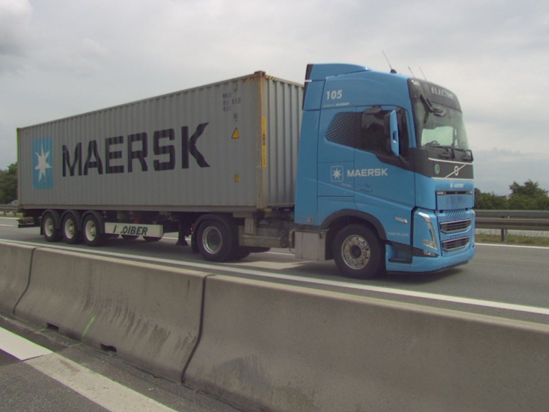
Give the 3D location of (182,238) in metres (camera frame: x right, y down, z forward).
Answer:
(-2.18, 0.75, 11.79)

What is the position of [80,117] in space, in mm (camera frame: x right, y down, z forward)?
(-5905, -2625, 14971)

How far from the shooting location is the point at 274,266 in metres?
9.96

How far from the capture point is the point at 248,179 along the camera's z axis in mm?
10405

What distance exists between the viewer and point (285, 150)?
9993 mm

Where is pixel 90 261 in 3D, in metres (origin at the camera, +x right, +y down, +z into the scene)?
(-4.20, 1.24, 11.33)

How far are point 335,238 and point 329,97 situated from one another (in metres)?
2.59

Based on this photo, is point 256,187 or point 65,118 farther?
point 65,118

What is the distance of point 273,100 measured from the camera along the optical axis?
10.0 meters

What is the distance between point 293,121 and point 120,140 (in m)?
6.22

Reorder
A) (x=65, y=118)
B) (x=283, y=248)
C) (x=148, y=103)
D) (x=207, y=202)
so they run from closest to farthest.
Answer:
(x=283, y=248) < (x=207, y=202) < (x=148, y=103) < (x=65, y=118)

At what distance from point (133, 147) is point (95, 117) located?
7.20 ft

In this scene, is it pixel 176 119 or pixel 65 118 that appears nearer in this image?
pixel 176 119

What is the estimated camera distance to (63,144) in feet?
51.6

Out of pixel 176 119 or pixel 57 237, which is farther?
pixel 57 237

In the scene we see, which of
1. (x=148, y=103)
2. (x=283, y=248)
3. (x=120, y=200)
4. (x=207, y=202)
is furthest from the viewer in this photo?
(x=120, y=200)

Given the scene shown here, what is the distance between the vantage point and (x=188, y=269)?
10.2 meters

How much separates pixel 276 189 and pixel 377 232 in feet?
7.40

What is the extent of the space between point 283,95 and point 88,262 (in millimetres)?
5864

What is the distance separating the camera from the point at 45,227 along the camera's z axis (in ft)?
54.4

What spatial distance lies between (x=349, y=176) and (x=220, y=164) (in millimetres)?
3653

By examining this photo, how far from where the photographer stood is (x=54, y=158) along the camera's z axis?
1618 centimetres

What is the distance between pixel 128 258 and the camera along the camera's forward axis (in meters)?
12.0
